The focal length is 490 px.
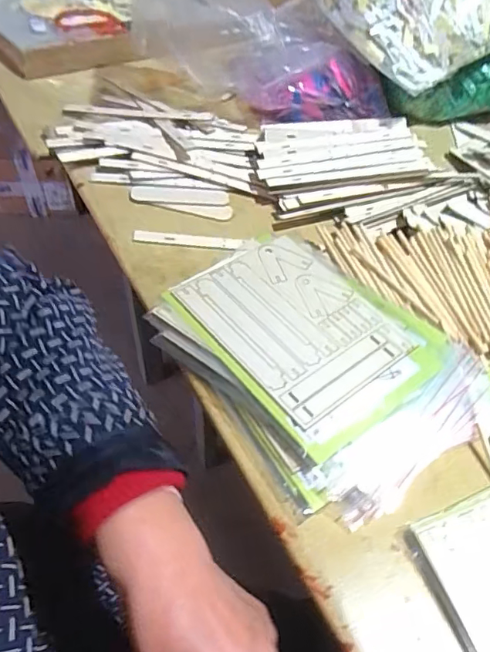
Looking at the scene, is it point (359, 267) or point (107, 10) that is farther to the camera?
point (107, 10)

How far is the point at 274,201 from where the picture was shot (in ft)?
1.902

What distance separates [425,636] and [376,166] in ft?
1.628

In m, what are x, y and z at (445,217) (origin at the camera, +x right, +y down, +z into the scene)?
(0.231, -0.121, 0.548)

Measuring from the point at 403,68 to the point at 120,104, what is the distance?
0.358 m

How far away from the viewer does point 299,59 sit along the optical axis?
650mm

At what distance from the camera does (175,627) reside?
26.3 centimetres

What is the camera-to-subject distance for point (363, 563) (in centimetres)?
32.6

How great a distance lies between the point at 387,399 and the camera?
373mm

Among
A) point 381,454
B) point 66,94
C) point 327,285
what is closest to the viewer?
point 381,454

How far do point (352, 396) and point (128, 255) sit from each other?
0.272m

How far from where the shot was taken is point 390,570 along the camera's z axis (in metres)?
0.326

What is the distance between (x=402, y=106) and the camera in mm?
689

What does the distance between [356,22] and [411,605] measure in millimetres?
658

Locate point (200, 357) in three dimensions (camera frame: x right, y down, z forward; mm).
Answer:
(-33, 29, 417)

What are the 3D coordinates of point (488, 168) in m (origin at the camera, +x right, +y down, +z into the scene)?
(0.330, -0.210, 0.646)

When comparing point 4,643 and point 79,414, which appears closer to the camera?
point 4,643

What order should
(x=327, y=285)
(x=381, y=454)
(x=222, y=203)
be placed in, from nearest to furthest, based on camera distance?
1. (x=381, y=454)
2. (x=327, y=285)
3. (x=222, y=203)

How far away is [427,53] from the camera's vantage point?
629 millimetres

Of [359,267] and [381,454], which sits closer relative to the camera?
[381,454]

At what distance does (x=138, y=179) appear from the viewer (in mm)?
593

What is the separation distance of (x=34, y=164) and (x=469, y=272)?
1.326 meters

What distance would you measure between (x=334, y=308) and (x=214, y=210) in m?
0.212
